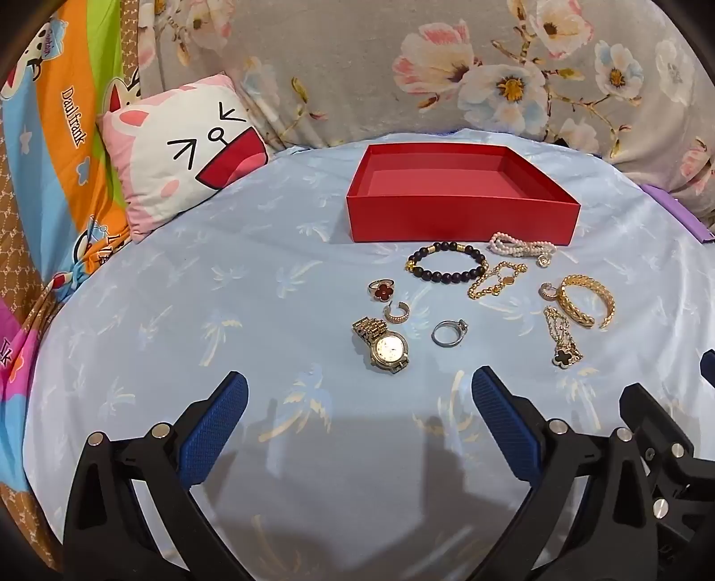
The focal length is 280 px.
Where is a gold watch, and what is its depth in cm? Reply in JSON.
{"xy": [388, 347], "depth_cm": 16.1}
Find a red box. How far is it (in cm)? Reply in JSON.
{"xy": [455, 204], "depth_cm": 23.0}
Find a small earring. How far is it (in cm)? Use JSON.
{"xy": [393, 319], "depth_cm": 18.8}
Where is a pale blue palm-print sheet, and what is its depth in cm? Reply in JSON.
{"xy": [351, 470], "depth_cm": 11.7}
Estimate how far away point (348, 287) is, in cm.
22.2
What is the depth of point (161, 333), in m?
0.204
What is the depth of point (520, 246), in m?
0.225
